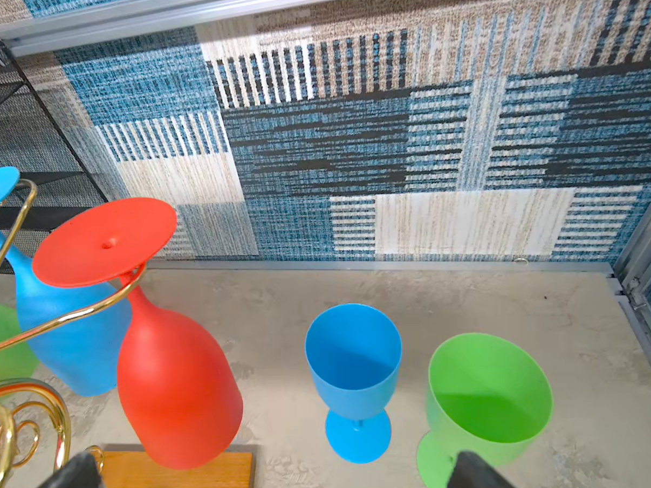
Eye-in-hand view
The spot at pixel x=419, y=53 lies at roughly 449mm from the camera.
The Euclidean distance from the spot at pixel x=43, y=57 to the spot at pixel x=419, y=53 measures 498mm.
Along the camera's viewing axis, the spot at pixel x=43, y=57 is 476mm out.
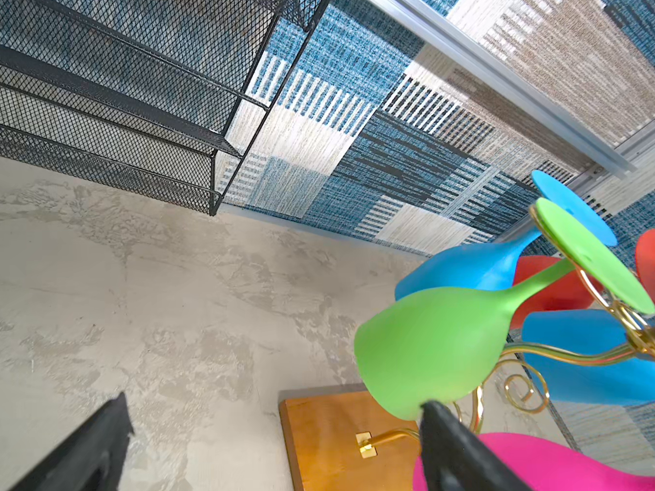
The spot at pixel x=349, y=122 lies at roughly 569mm from the camera.
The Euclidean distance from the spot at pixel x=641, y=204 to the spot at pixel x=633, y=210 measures 14mm.
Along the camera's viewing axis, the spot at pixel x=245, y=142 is 538mm out.
